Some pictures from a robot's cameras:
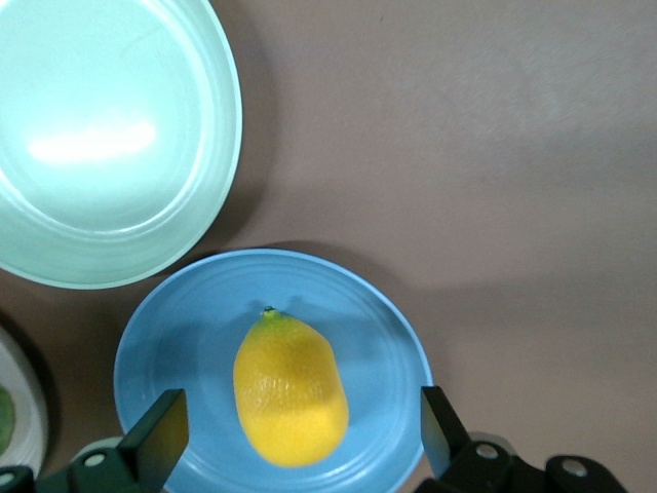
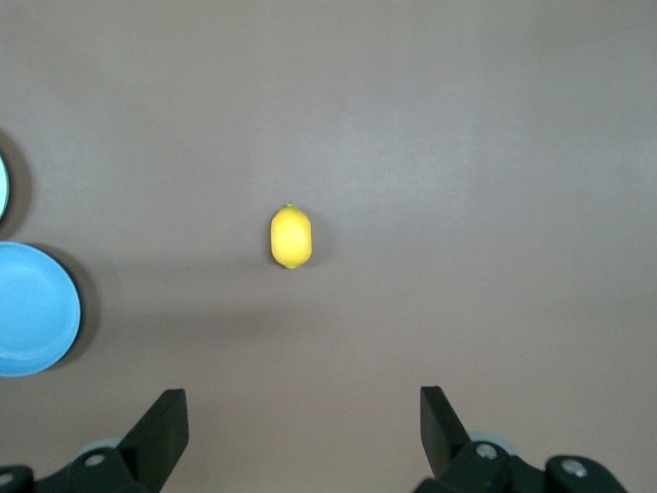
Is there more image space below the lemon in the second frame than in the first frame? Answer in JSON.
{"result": "yes"}

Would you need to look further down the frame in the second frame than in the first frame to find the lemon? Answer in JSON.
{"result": "no"}

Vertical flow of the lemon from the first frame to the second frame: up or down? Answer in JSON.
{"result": "up"}

